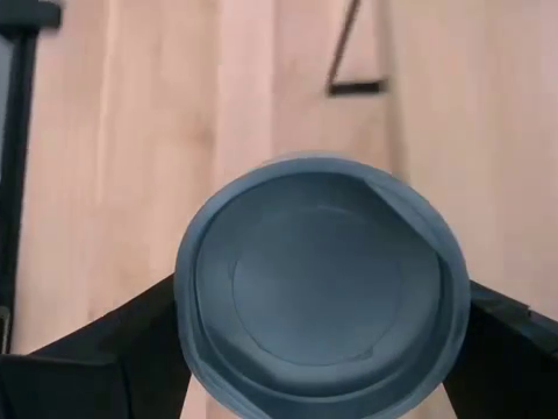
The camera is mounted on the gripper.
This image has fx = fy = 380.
* **range to the point at (501, 106):** 0.145 m
* **distance camera to the point at (488, 158):** 0.143 m
* **measured depth of the point at (63, 133):** 0.295 m
